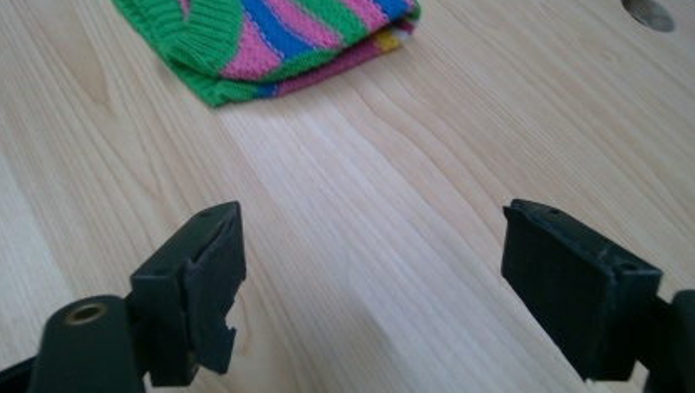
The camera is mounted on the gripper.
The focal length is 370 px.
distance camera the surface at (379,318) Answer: 5.6 inches.
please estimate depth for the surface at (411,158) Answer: 7.1 inches.
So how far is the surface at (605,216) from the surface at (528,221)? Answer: 5.6 inches.
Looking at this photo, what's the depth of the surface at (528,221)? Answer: 3.3 inches.
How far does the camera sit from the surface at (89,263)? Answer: 5.0 inches.
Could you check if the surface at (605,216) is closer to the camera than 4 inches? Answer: Nope.
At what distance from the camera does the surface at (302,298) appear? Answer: 5.5 inches.
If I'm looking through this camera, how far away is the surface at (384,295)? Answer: 5.8 inches.
